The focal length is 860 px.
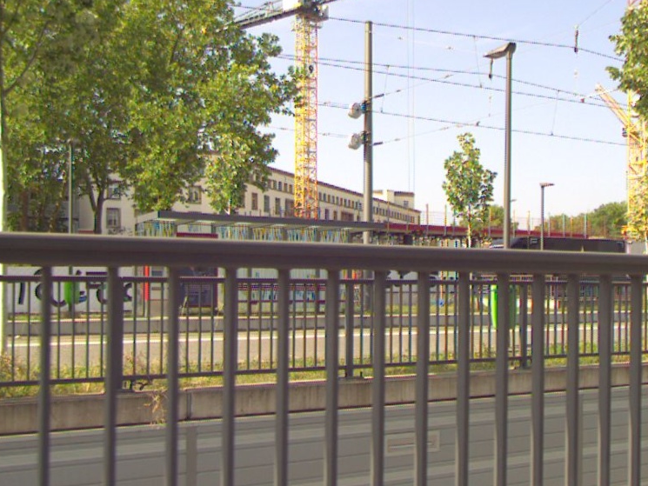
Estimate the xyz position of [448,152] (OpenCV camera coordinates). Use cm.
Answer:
(463, -326, 3252)

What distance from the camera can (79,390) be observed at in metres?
7.09

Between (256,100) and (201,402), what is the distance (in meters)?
35.2

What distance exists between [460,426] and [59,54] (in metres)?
5.68

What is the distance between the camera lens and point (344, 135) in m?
28.8

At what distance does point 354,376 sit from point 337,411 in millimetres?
392

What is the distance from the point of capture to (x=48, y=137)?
42506mm

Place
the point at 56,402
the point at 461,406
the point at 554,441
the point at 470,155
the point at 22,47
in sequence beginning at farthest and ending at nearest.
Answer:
1. the point at 470,155
2. the point at 554,441
3. the point at 461,406
4. the point at 22,47
5. the point at 56,402

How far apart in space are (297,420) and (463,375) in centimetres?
217

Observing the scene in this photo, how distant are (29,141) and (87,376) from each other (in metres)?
32.6

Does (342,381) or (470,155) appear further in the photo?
(470,155)

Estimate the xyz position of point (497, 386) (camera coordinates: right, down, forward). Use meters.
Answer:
(1.95, 1.57, 9.74)

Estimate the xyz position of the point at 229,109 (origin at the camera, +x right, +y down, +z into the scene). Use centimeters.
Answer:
(-442, -592, 3965)

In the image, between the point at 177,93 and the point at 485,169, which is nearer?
the point at 485,169

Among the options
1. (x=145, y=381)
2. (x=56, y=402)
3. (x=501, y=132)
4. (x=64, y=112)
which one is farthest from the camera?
(x=64, y=112)

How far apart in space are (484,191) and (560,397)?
22.1 meters

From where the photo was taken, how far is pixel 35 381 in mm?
7556

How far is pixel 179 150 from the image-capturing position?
130ft

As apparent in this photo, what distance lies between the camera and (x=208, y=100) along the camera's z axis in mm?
39570

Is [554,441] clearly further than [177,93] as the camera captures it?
No

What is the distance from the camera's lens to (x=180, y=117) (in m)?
38.2

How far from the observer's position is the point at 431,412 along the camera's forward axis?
359 inches

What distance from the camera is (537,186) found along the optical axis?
3218 centimetres
